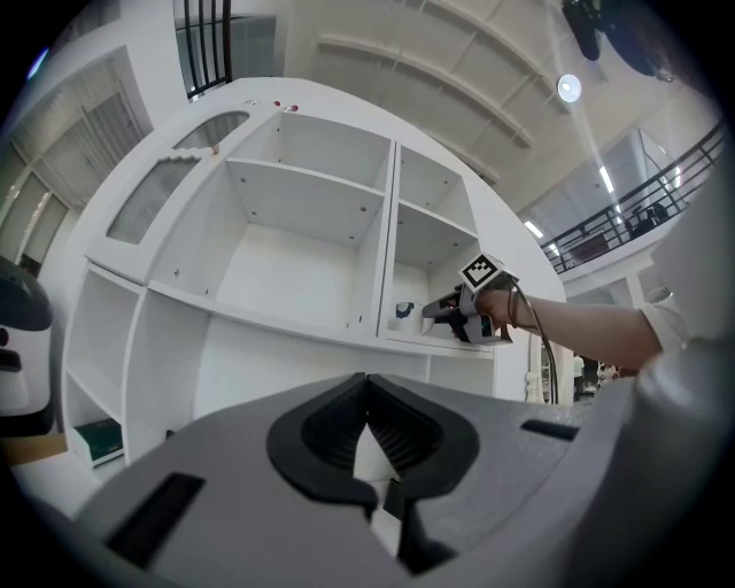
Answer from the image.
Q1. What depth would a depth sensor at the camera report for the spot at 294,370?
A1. 16.9 inches

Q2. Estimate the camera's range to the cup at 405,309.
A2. 16.4 inches

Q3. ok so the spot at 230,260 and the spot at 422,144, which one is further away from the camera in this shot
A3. the spot at 422,144

